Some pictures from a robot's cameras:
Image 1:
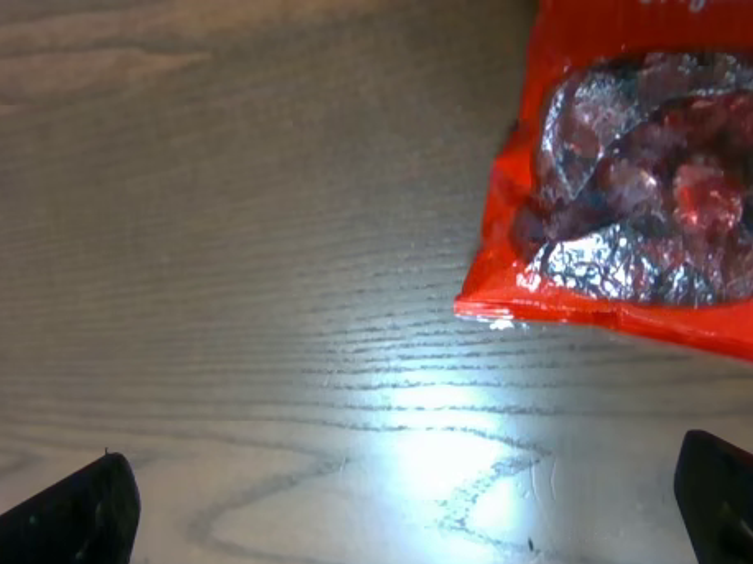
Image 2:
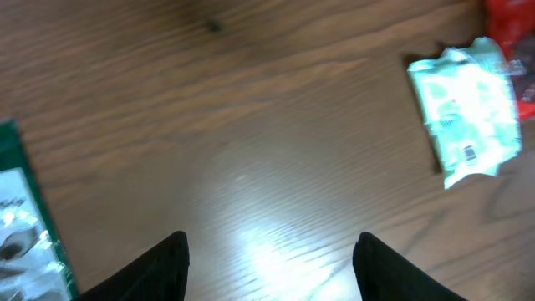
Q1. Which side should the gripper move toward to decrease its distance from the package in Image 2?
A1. Left.

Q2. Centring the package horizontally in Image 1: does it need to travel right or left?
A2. Left.

